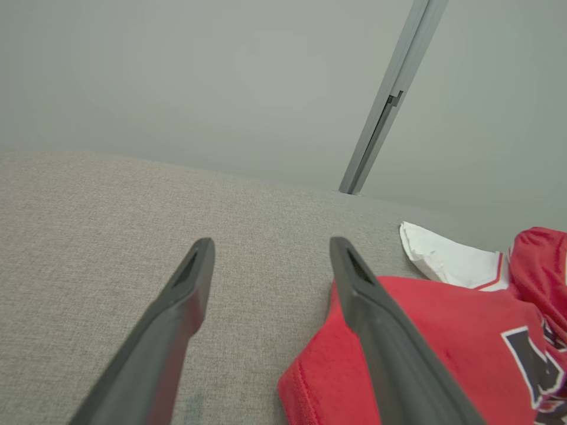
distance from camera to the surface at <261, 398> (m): 0.16
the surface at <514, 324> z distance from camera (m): 0.18
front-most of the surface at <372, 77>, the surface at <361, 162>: surface at <372, 77>
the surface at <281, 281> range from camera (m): 0.24
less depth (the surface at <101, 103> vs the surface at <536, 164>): surface at <101, 103>
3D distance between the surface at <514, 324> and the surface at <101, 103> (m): 0.70
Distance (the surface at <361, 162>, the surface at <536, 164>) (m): 0.48
